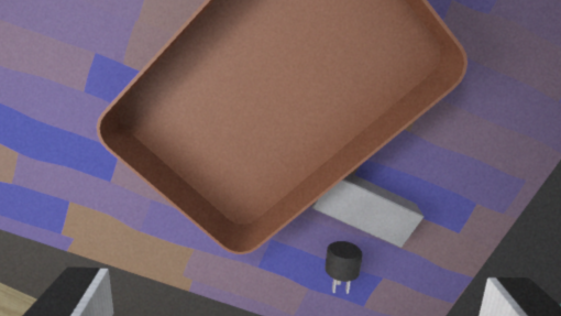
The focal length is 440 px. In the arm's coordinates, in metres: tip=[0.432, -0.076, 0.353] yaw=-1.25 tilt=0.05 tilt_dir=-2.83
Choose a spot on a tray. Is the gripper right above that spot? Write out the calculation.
Tray: pixel (284, 78)
Where the gripper would land: (277, 82)
Error right in the image ≈ 0.005 m
Error up in the image ≈ 0.003 m
Image right, in the arm's axes = (cos(yaw), sin(yaw)) = (cos(-1.25), sin(-1.25)) = (0.315, -0.949)
Image up, in the arm's axes = (-sin(yaw), cos(yaw)) = (0.949, 0.315)
Move = error right * image right + error up * image up = 0.005 * (0.315, -0.949) + 0.003 * (0.949, 0.315) = (0.004, -0.004) m
Target = tip + move = (0.432, -0.076) + (0.004, -0.004) = (0.436, -0.080) m
Length of the move = sqrt(0.004^2 + (-0.004)^2) = 0.006 m
Lined up (within 0.02 m)? 0.006 < 0.02, so yes
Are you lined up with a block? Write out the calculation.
Block: pixel (371, 209)
Where the gripper would land: (277, 82)
Error right in the image ≈ 0.082 m
Error up in the image ≈ -0.101 m
Image right, in the arm's axes = (cos(yaw), sin(yaw)) = (cos(-1.25), sin(-1.25)) = (0.315, -0.949)
Image up, in the arm's axes = (-sin(yaw), cos(yaw)) = (0.949, 0.315)
Move = error right * image right + error up * image up = 0.082 * (0.315, -0.949) + (-0.101) * (0.949, 0.315) = (-0.070, -0.110) m
Target = tip + move = (0.432, -0.076) + (-0.070, -0.110) = (0.362, -0.186) m
Length of the move = sqrt((-0.070)^2 + (-0.110)^2) = 0.130 m
Lined up (within 0.02 m)? 0.130 >= 0.02, so no
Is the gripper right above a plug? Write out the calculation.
Plug: pixel (343, 262)
Where the gripper would land: (277, 82)
Error right in the image ≈ 0.061 m
Error up in the image ≈ -0.151 m
Image right, in the arm's axes = (cos(yaw), sin(yaw)) = (cos(-1.25), sin(-1.25)) = (0.315, -0.949)
Image up, in the arm's axes = (-sin(yaw), cos(yaw)) = (0.949, 0.315)
Move = error right * image right + error up * image up = 0.061 * (0.315, -0.949) + (-0.151) * (0.949, 0.315) = (-0.124, -0.105) m
Target = tip + move = (0.432, -0.076) + (-0.124, -0.105) = (0.308, -0.181) m
Length of the move = sqrt((-0.124)^2 + (-0.105)^2) = 0.162 m
Lined up (within 0.02 m)? 0.162 >= 0.02, so no
